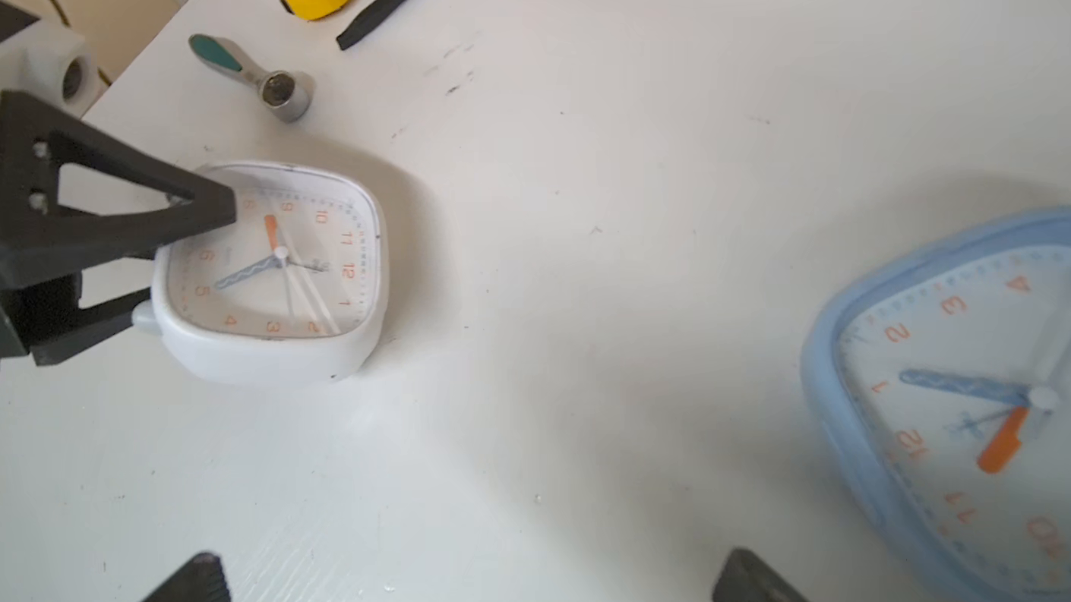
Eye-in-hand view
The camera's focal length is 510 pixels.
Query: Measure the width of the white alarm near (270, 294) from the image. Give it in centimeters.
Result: 9.3 centimeters
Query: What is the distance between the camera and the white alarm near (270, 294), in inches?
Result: 8.5 inches
